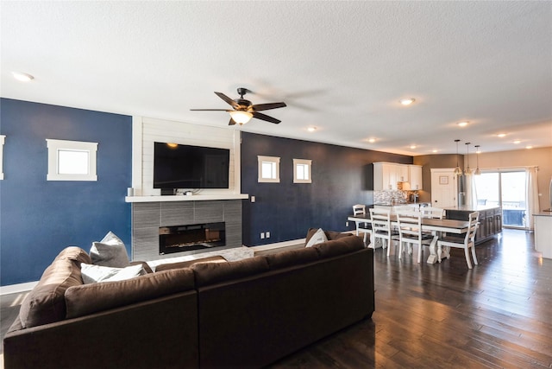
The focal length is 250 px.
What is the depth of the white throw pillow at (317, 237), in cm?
295.2
